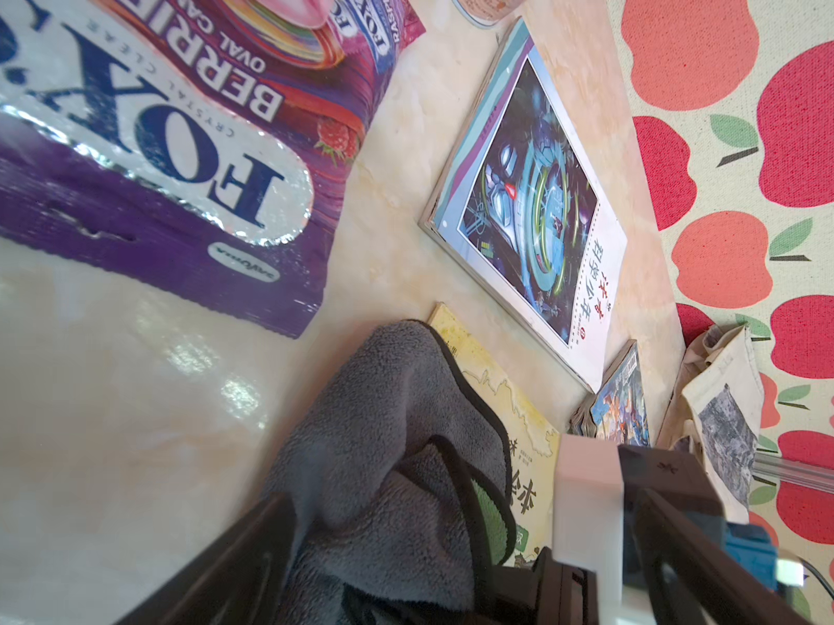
Tell me how the hand must move, in its own frame, to be at the book @ [519, 215].
A: 4.3 cm right, then 2.5 cm up, then 20.6 cm forward
B: 4.3 cm left, then 2.5 cm up, then 20.6 cm forward
C: 4.3 cm right, then 2.5 cm down, then 20.6 cm forward
D: 4.3 cm left, then 2.5 cm down, then 20.6 cm forward
-> A
